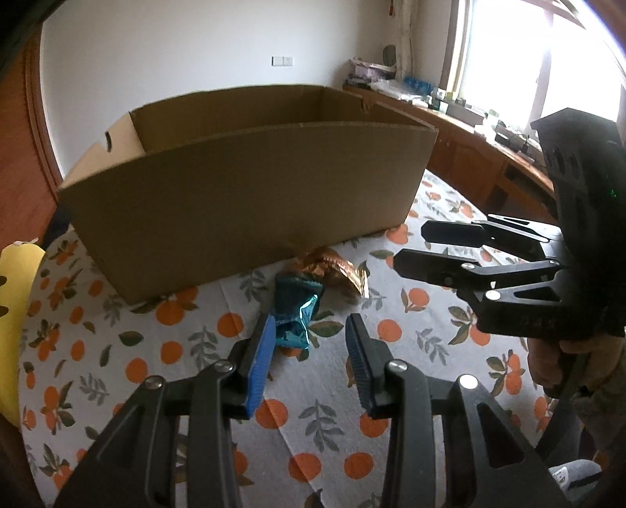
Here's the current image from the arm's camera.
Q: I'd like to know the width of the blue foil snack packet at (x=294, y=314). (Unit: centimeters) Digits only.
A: 3.2
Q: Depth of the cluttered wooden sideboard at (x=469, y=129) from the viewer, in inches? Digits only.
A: 41.0
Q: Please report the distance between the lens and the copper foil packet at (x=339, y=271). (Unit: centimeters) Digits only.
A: 18.9
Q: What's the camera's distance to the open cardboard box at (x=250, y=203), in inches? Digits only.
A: 6.0
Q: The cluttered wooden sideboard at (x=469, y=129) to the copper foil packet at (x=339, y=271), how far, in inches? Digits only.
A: 58.1
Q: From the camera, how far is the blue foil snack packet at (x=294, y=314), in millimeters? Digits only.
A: 165
